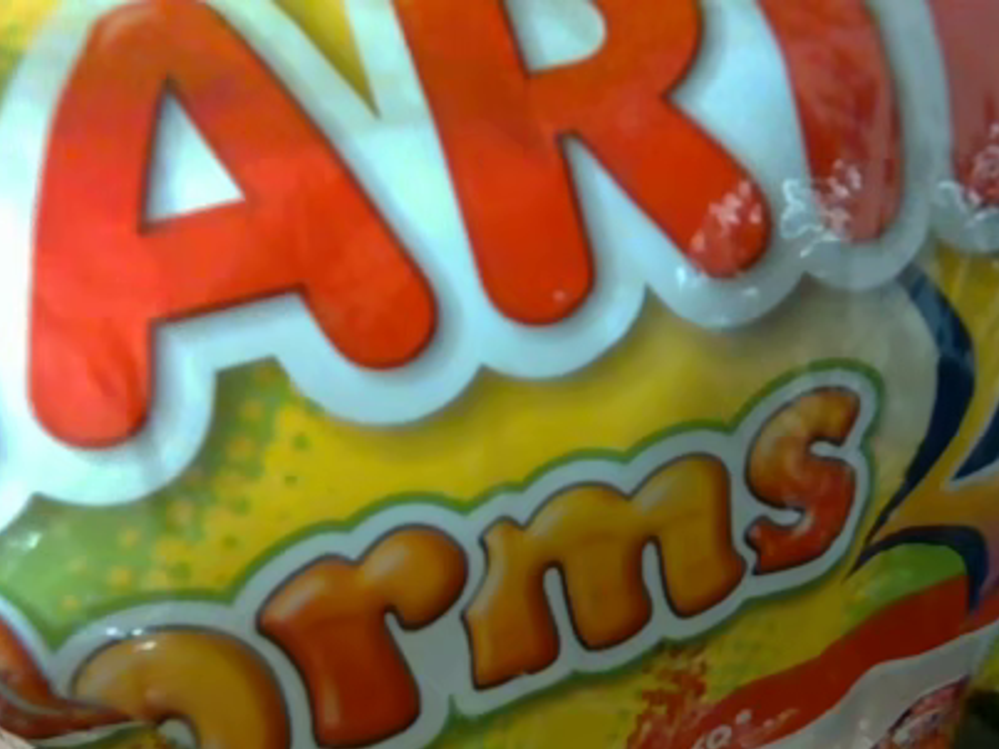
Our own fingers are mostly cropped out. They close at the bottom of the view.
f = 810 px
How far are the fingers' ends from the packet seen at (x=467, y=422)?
roughly 0.055 metres
